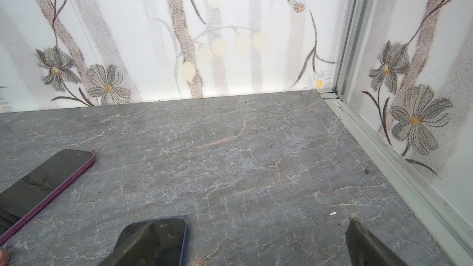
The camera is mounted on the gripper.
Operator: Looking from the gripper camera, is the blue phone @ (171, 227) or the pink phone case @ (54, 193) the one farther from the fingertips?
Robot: the pink phone case
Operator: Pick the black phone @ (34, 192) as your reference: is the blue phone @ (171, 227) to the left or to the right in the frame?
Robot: right
